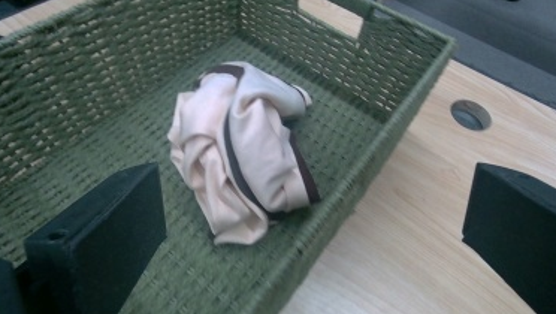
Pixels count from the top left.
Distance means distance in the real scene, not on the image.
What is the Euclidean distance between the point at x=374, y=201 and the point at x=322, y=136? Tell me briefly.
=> roughly 86 millimeters
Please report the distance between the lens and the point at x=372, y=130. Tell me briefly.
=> Looks like 356 millimeters.
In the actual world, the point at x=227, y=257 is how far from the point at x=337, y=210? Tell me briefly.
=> It's about 125 millimeters.
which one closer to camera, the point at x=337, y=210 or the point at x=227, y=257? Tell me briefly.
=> I'd say the point at x=337, y=210.
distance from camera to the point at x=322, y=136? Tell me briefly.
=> I'd estimate 348 millimeters.
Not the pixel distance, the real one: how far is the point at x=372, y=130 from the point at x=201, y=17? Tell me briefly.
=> It comes to 233 millimeters.
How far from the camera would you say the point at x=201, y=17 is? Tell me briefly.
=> The camera is 369 millimeters from the point at x=201, y=17.
